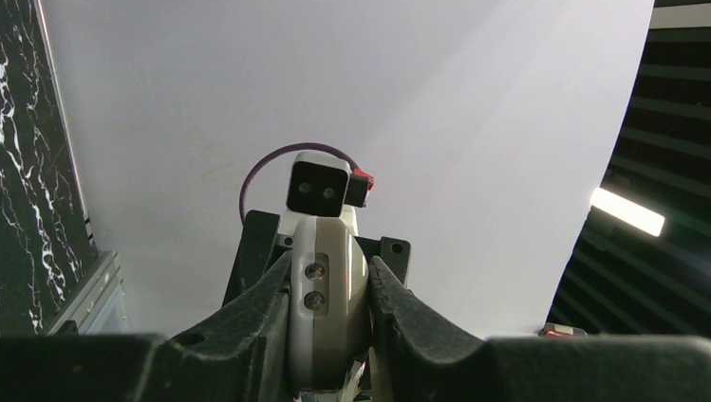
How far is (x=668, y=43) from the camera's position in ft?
7.60

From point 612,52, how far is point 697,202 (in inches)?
76.69

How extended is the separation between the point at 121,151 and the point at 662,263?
262.8 centimetres

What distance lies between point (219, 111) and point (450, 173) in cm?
42.8

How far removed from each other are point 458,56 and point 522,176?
27.1cm

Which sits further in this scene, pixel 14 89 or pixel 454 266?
pixel 454 266

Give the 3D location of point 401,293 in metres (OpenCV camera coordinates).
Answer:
(0.011, 0.023, 0.103)

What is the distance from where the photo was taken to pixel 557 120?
776mm

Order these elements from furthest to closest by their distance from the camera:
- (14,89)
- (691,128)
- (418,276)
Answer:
(691,128) > (418,276) > (14,89)

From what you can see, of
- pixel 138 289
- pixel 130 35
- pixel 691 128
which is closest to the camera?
pixel 130 35

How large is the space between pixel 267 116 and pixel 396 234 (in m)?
0.34

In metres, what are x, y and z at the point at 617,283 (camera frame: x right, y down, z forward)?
(1.555, 0.488, 2.466)

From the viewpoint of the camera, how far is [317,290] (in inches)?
4.19

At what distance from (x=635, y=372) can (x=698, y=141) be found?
2.79 metres

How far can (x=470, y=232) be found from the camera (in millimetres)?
845

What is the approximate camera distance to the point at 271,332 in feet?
0.27

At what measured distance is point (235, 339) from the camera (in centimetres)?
7.2

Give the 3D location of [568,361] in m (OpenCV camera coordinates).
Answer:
(0.017, 0.013, 0.033)

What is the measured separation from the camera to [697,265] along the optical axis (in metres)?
2.11

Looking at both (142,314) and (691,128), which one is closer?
(142,314)

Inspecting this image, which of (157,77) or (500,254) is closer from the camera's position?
(157,77)

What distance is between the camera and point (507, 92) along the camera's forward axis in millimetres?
740

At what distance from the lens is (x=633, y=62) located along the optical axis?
2.482 ft
